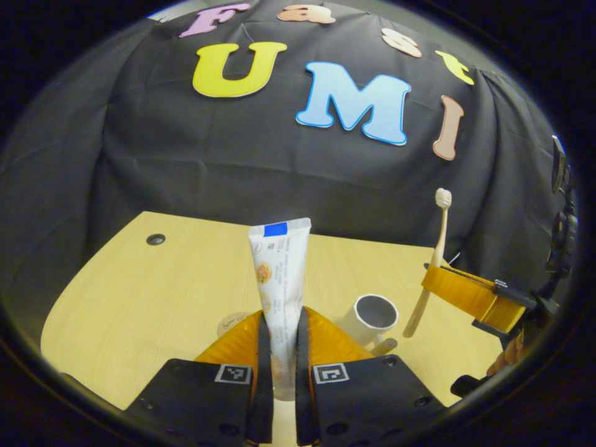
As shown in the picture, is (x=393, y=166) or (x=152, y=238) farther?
(x=393, y=166)

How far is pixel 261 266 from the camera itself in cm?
11.0

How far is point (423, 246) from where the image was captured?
33.75 inches

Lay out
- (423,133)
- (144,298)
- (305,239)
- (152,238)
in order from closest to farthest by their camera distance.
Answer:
1. (305,239)
2. (144,298)
3. (152,238)
4. (423,133)

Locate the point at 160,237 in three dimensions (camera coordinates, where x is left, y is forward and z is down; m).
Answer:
(0.430, 0.515, 0.047)

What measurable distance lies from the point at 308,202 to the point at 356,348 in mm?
684

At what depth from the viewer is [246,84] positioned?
53.6cm

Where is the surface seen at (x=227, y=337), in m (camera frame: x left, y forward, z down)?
(0.039, 0.090, 0.074)

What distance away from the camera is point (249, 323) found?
11.1cm

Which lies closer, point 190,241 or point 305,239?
point 305,239

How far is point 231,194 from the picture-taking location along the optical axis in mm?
724

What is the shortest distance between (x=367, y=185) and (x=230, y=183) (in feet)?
1.70

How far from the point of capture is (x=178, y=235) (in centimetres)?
55.0

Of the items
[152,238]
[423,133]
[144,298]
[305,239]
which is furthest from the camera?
[423,133]

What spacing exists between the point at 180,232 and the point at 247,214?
0.916ft

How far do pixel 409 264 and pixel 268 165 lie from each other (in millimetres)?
665

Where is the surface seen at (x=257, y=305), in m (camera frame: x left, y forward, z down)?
(0.083, 0.380, 0.197)

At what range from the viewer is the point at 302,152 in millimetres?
663

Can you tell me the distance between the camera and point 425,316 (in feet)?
1.32

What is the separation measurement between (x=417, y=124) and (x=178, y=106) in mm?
925

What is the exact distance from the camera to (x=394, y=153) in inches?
25.53

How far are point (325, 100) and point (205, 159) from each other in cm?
50.4

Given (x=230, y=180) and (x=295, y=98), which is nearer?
(x=295, y=98)
